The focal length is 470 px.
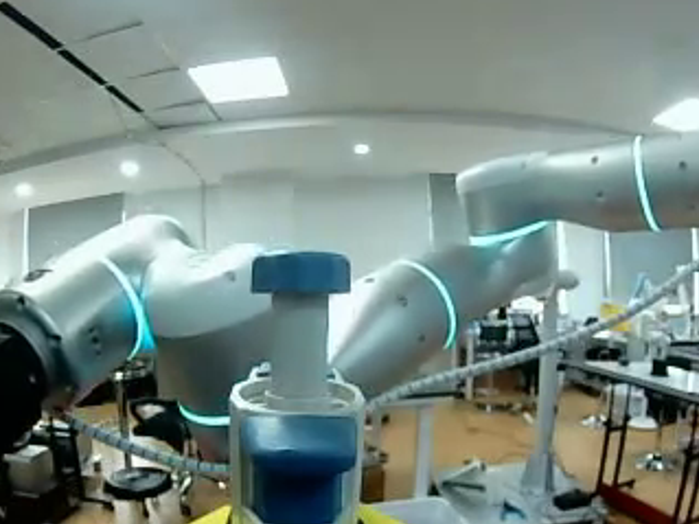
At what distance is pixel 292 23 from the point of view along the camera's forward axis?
7.700ft

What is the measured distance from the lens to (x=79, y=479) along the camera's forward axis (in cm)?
210.1

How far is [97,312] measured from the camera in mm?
276

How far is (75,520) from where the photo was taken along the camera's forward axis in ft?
5.988

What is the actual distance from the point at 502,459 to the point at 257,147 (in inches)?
133.43

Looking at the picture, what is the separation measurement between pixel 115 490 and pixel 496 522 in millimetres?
1708

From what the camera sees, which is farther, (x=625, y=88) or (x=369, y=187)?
(x=369, y=187)

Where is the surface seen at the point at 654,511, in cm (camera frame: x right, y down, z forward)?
(158.0, 113.6, 170.5)

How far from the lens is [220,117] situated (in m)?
3.662

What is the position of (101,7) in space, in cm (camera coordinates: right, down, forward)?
(-116.4, -134.4, 184.7)

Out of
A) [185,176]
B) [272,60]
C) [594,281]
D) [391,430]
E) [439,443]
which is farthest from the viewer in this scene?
[594,281]

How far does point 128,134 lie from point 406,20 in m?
2.582

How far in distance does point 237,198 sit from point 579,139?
145.43 inches

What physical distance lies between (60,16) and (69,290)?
2.381m

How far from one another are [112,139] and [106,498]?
9.807ft

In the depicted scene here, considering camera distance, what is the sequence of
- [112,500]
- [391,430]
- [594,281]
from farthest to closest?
[594,281] → [391,430] → [112,500]

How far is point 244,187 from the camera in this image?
5.239 meters

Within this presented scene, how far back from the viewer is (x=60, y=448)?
7.172 ft

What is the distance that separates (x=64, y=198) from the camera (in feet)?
16.753

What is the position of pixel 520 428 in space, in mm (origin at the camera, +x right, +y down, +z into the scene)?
(1475, 1338, 3555)

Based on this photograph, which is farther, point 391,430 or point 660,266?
point 660,266

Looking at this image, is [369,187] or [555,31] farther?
[369,187]

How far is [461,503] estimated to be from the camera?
6.632 feet
